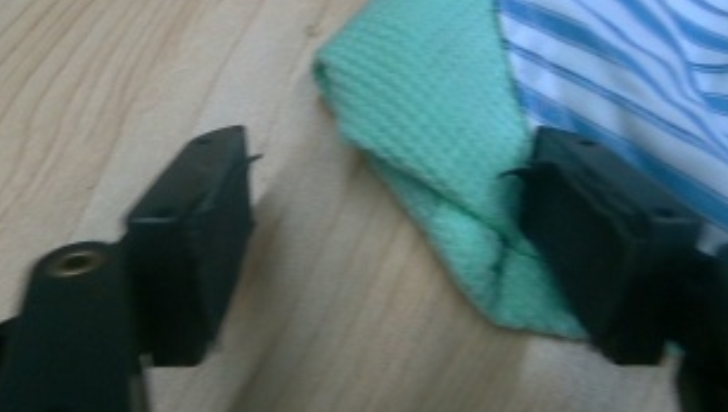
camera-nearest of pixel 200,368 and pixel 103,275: pixel 103,275
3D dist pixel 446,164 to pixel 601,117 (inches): 1.2
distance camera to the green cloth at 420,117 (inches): 4.0
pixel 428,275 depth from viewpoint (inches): 4.1
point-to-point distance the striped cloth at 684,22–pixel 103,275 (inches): 4.9
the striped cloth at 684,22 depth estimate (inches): 4.5
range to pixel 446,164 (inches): 3.8
